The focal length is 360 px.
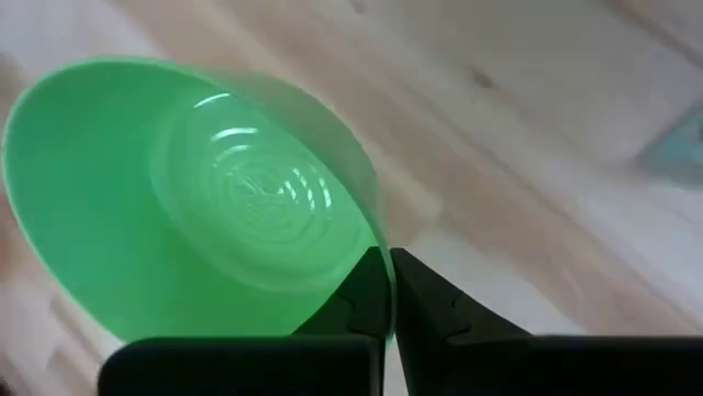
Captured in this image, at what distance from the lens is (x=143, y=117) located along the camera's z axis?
13.1cm

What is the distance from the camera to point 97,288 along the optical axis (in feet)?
0.44

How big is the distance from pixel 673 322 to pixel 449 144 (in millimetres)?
124

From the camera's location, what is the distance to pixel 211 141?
141 mm

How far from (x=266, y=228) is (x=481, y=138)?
0.11 meters

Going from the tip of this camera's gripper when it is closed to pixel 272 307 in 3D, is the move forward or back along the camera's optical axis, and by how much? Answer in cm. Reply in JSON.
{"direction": "forward", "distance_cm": 3.9}

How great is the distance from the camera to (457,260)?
0.590ft

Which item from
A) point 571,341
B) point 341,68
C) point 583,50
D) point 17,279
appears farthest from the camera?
point 17,279

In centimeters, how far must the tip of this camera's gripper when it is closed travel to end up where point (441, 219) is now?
8.0

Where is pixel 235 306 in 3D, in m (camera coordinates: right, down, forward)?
(-0.049, 0.044, 0.148)

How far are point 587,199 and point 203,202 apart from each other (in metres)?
0.17

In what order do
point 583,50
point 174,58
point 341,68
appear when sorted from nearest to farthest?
point 583,50 < point 341,68 < point 174,58

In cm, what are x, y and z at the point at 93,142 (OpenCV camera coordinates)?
(-9.2, -2.1, 12.6)

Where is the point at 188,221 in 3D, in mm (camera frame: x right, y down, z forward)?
(-70, 9, 152)

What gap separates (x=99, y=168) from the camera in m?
0.13

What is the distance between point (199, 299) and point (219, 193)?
45mm

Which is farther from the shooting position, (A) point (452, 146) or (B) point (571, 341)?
(A) point (452, 146)

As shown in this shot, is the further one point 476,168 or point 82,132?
point 476,168

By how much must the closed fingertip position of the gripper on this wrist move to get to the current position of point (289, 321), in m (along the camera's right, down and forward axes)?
(-0.036, 0.030, 0.035)

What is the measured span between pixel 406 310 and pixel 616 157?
0.441 ft

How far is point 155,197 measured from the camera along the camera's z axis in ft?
0.49

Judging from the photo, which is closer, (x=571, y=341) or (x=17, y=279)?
(x=571, y=341)

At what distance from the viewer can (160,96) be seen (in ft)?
0.42

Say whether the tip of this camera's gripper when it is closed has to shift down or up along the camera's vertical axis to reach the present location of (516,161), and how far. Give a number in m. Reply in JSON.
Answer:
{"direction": "up", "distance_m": 0.037}

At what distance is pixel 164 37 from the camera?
0.22 m

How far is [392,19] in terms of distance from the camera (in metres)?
0.18

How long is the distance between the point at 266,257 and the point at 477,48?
13.7 cm
